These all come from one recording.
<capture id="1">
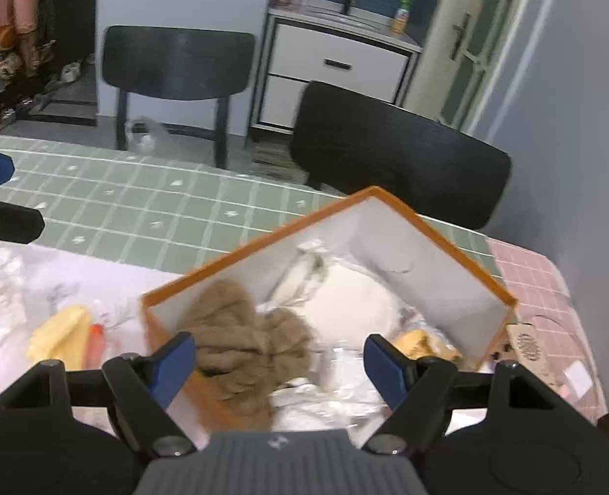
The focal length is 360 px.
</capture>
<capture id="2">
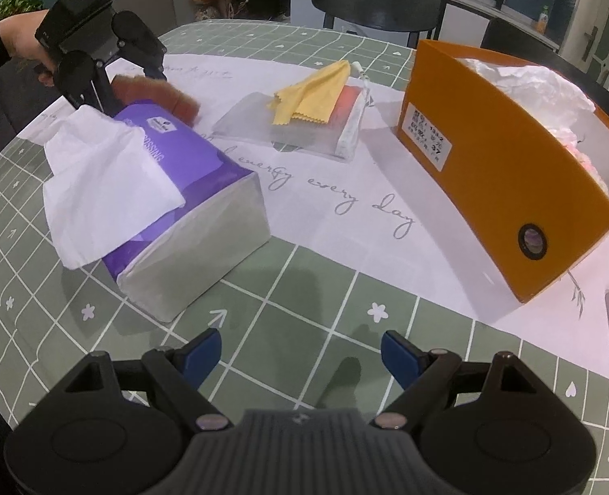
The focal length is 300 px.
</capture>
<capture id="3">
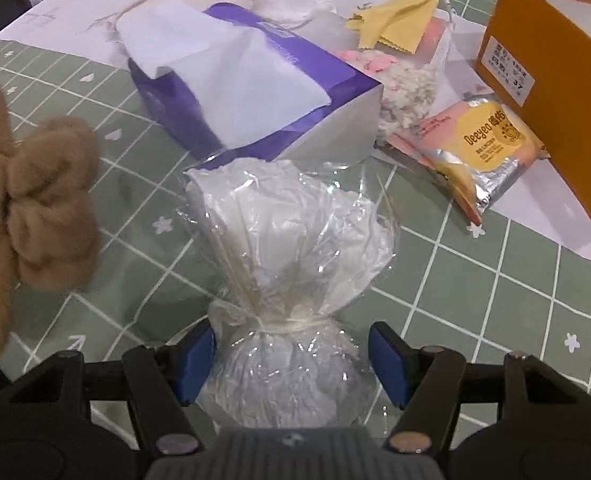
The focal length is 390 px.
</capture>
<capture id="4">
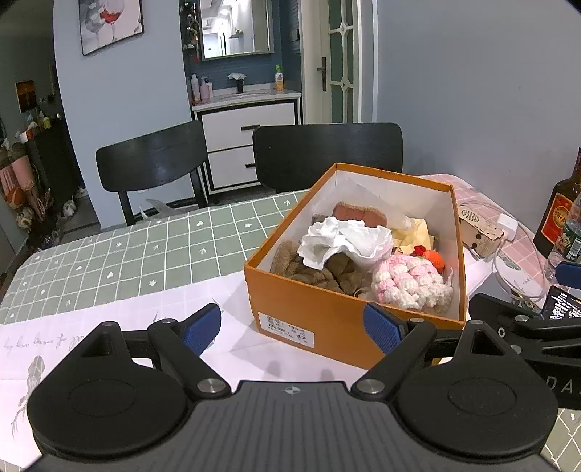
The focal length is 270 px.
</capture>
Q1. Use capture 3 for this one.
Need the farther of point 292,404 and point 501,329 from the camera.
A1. point 501,329

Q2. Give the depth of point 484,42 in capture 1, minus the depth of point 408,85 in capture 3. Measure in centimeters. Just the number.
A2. 92

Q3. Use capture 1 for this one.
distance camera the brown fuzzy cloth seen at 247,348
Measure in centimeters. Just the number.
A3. 30

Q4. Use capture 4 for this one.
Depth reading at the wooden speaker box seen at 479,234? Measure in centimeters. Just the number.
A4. 40

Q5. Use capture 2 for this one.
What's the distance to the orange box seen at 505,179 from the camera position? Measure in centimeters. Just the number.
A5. 18

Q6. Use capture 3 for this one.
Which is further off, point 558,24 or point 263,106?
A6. point 558,24

